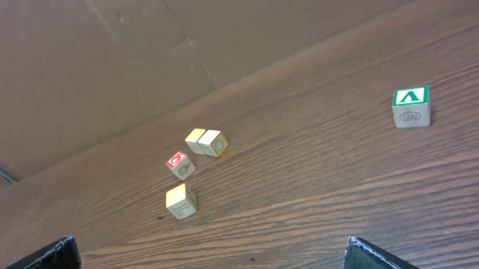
How wide must the gripper open to fit around the pale block at (179, 164)? Round it.
=> roughly 0.04 m
